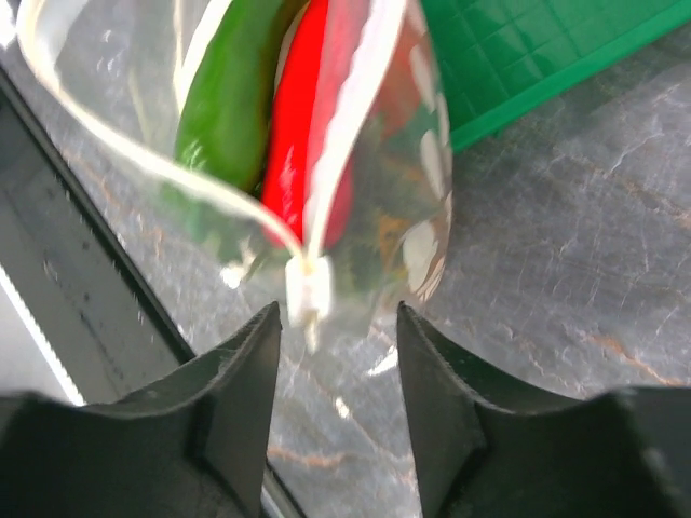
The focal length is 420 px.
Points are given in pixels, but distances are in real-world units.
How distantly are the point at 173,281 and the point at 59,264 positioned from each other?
0.136m

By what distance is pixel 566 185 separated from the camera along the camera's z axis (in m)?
0.298

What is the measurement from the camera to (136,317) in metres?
0.402

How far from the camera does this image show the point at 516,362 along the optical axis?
1.012 ft

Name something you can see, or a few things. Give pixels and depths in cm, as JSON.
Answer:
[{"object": "slider", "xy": [308, 291], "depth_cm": 12.0}]

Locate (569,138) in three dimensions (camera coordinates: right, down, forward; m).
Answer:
(0.161, -0.086, 0.298)

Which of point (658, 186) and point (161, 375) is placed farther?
point (161, 375)

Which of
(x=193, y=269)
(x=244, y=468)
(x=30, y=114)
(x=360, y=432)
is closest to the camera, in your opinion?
(x=244, y=468)

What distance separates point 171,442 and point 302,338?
30.3cm

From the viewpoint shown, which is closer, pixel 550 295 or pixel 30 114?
pixel 550 295

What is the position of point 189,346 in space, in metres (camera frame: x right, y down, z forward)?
(-0.142, 0.080, 0.388)

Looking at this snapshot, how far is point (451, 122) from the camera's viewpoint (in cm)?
31.6

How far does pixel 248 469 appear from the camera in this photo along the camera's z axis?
100 millimetres

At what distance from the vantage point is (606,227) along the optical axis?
29.1 cm

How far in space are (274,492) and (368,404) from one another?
12.0cm

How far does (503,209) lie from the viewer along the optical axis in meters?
0.310

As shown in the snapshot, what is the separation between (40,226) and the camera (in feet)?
1.422

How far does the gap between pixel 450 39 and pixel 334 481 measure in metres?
0.364
